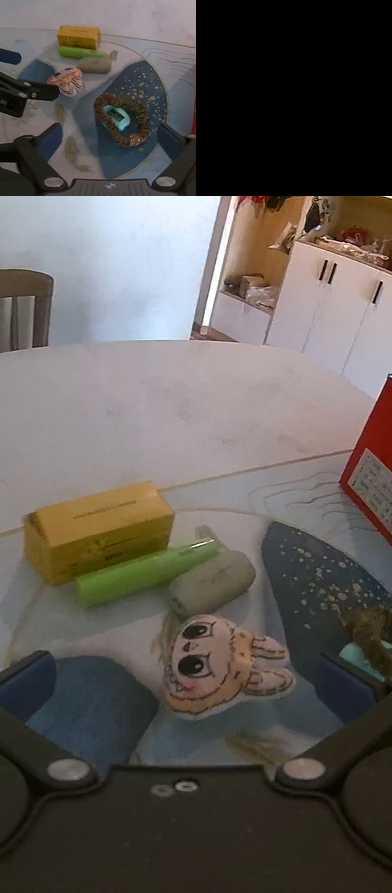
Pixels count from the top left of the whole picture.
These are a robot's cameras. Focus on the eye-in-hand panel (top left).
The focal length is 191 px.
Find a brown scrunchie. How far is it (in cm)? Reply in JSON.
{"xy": [106, 120], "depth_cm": 20.8}
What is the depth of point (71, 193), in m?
0.050
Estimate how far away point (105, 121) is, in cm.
20.8
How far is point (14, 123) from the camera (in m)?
0.244
